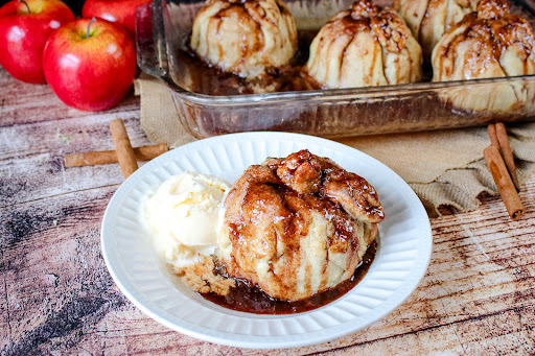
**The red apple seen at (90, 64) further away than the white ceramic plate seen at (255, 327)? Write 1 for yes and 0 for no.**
1

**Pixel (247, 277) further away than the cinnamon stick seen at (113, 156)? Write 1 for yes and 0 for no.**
0

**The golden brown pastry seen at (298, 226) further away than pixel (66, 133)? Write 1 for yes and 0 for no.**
0

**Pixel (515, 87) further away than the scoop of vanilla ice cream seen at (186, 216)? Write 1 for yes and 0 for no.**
1

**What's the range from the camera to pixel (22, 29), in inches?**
about 25 inches

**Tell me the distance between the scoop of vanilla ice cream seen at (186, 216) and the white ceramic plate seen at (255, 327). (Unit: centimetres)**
about 9 centimetres

